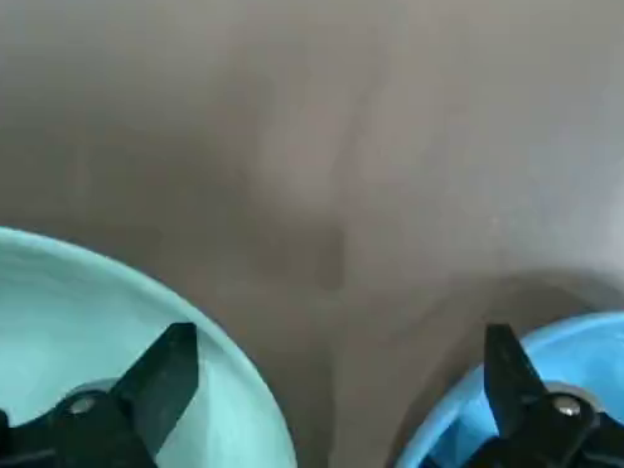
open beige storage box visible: no
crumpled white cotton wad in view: no
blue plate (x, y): <622, 368>
